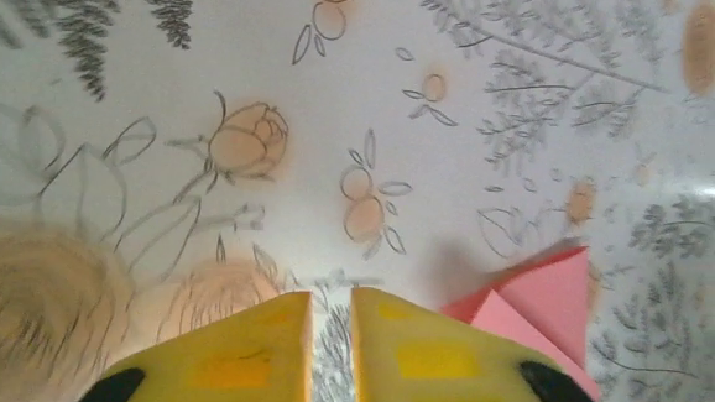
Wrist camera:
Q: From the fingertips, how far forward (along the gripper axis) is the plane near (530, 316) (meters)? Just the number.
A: 0.057
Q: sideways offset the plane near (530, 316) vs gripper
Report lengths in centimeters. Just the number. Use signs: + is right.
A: 7.2
